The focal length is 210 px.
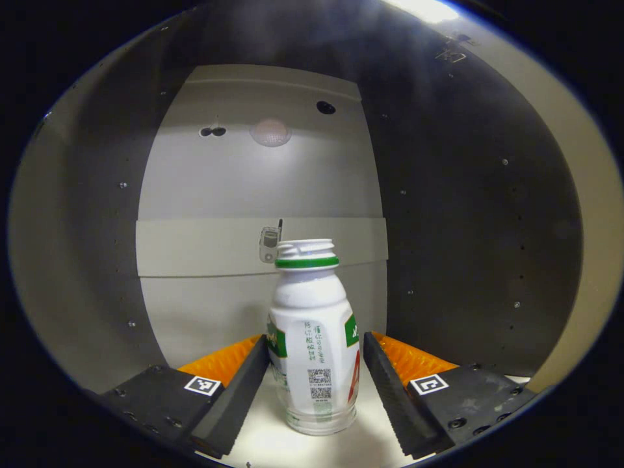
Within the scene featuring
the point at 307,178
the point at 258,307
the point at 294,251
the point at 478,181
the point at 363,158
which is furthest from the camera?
the point at 363,158

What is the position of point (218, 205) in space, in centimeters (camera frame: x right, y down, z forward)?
(-11.5, -4.0, 23.6)

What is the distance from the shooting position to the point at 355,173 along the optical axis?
12.23 inches

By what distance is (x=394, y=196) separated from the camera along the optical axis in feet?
0.960

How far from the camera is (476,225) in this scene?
16.8cm

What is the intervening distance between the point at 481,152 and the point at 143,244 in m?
0.399

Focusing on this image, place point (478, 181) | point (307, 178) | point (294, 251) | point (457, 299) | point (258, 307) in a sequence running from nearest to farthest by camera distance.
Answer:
point (294, 251) < point (478, 181) < point (457, 299) < point (258, 307) < point (307, 178)

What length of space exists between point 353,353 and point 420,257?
0.620ft

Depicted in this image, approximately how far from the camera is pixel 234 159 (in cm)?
24.9

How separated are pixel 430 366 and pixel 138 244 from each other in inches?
12.13

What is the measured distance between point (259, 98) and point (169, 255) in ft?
1.000

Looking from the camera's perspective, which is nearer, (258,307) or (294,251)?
(294,251)

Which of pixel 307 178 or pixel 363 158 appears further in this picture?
pixel 363 158

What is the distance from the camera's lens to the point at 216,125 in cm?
24.3

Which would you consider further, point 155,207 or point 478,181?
point 155,207

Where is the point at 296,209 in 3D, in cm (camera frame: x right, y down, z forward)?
(-2.1, -3.6, 27.1)

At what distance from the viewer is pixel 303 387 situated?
0.325 ft

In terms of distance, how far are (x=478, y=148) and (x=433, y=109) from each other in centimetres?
9.3

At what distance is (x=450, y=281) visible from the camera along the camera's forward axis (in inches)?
7.92

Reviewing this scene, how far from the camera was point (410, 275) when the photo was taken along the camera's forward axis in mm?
266

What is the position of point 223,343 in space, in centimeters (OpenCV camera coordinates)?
(-11.5, 16.1, 21.8)

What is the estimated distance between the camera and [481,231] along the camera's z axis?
0.161 meters

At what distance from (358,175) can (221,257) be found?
0.241 metres
